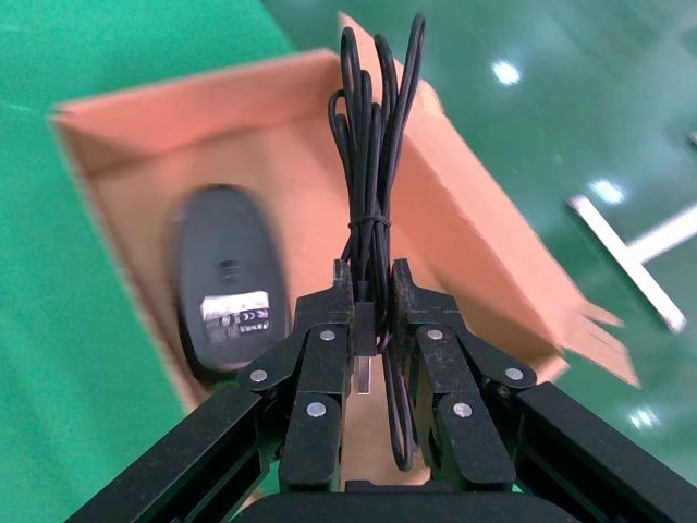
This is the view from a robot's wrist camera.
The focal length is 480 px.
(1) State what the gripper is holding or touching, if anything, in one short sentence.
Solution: The gripper is holding a bundled black cable with a plug on its end.
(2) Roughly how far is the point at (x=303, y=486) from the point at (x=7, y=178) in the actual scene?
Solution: 0.293 m
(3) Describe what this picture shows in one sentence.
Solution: A black gripper holds a bundled black cable above an open cardboard box with a dark computer mouse in it, with a green surface around the box.
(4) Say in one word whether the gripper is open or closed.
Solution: Closed
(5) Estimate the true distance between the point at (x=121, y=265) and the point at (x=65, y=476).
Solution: 0.110 m
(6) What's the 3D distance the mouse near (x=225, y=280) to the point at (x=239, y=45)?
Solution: 0.236 m
